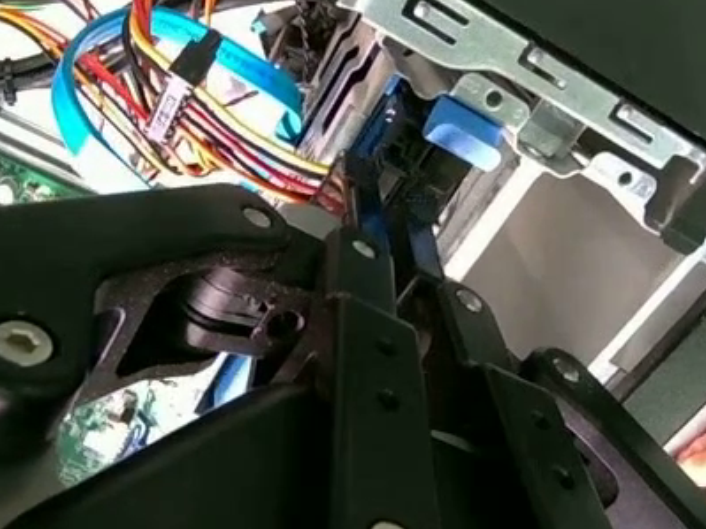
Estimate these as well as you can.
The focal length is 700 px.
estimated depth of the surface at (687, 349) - 16.1cm.
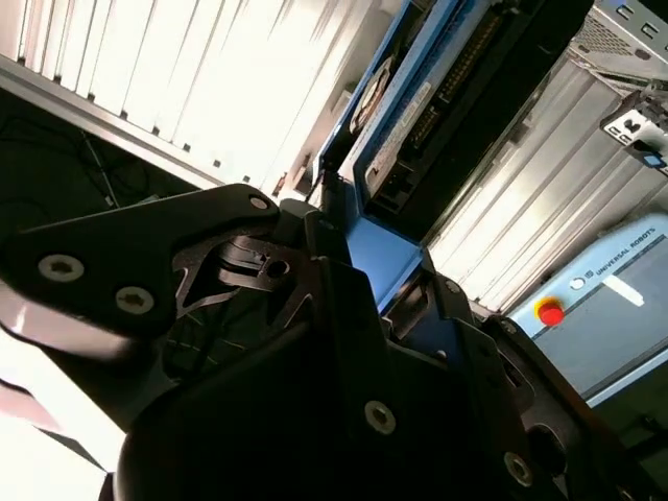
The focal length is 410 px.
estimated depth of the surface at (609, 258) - 50.1cm.
